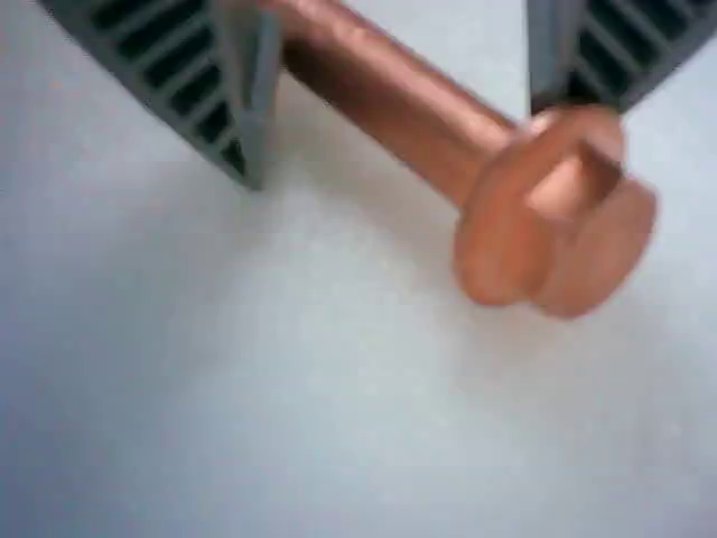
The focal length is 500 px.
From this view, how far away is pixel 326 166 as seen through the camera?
0.12m

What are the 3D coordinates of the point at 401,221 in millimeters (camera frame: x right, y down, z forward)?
(11, -12, 127)

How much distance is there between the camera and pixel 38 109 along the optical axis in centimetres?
13.2

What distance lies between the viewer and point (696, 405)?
14.0 cm

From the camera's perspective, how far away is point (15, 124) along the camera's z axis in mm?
136

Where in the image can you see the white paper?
(280, 426)

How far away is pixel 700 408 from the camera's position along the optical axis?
0.460ft

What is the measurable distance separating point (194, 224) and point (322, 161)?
4.2cm

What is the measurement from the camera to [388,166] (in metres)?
0.12

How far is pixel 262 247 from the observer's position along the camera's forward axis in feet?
0.46

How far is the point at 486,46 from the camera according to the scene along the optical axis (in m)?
0.11

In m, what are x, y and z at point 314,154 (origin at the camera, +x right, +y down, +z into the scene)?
(-0.011, -0.028, 0.123)

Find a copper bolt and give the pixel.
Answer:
(448, 146)

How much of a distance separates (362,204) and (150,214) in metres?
0.06

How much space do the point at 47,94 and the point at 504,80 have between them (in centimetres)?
11.3

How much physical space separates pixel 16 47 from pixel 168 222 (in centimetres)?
5.5
